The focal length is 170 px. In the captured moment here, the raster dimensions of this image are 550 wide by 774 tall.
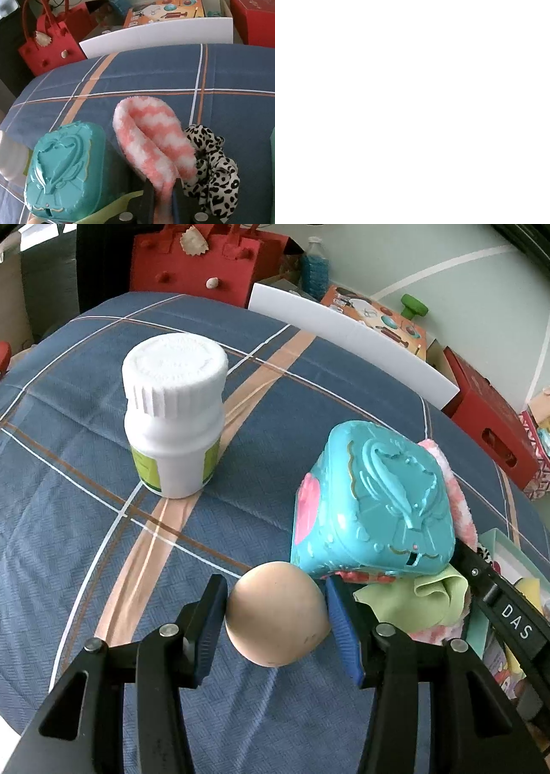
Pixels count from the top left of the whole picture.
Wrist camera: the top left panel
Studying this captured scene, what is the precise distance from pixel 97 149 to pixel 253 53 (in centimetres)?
30.2

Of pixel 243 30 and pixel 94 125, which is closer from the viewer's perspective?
pixel 94 125

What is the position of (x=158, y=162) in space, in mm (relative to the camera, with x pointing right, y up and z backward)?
(13, -32, -107)

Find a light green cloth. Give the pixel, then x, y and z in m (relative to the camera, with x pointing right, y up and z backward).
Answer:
(112, 210), at (-0.017, -0.059, -0.094)

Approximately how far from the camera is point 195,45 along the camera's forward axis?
0.319 m

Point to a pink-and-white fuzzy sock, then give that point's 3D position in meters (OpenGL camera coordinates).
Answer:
[155, 136], at (0.014, -0.018, -0.132)

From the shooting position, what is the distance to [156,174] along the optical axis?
4.07 inches

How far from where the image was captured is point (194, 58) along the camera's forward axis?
0.285 meters

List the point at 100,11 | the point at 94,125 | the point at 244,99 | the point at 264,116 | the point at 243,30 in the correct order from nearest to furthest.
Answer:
the point at 94,125, the point at 264,116, the point at 244,99, the point at 243,30, the point at 100,11

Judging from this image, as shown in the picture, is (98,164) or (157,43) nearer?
(98,164)

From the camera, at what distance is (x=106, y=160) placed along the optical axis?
122 mm

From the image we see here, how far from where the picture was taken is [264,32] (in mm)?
309

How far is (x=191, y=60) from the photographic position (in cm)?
28.3

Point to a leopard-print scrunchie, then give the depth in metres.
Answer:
[217,175], 0.108 metres

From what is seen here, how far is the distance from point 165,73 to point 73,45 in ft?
1.118

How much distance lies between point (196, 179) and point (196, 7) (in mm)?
448

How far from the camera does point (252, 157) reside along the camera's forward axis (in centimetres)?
14.4

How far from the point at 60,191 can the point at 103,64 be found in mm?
315

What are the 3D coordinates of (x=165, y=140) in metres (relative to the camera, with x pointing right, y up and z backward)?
(0.021, -0.022, -0.130)

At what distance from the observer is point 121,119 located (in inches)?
5.32
